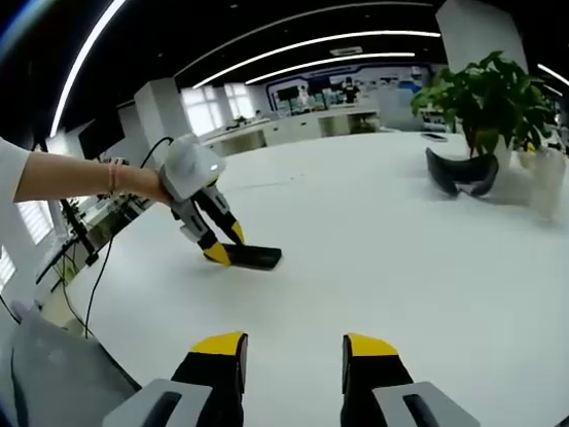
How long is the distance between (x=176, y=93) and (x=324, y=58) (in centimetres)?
315.2

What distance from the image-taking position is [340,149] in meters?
0.809

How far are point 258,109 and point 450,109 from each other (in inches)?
205.20

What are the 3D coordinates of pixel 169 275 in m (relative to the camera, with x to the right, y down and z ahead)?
(-0.223, 0.115, 0.364)

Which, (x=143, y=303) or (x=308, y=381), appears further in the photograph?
(x=143, y=303)

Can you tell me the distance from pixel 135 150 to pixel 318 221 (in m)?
3.915

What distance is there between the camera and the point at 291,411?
0.133m

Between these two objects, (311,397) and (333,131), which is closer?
(311,397)

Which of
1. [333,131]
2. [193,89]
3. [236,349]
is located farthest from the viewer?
[193,89]

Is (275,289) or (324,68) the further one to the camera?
(324,68)

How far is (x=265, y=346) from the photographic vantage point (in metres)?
0.204

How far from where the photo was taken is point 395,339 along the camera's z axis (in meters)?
0.170

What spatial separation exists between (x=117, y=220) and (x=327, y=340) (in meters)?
2.309

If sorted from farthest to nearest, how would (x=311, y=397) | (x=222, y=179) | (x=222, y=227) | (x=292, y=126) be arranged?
1. (x=292, y=126)
2. (x=222, y=179)
3. (x=222, y=227)
4. (x=311, y=397)

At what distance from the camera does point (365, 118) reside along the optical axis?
389.5 cm

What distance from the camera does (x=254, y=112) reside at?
4.900 meters

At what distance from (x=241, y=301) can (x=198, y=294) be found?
0.082 m

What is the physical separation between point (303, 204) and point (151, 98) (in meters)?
3.216

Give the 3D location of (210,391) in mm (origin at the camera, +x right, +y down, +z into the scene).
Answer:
(-27, 62, 54)

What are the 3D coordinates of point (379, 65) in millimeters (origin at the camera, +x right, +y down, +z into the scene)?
(2034, -3338, 3650)

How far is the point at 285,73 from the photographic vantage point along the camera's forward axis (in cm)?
443.1

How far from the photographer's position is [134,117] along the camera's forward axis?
2.937 meters

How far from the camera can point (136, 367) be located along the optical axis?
0.187m
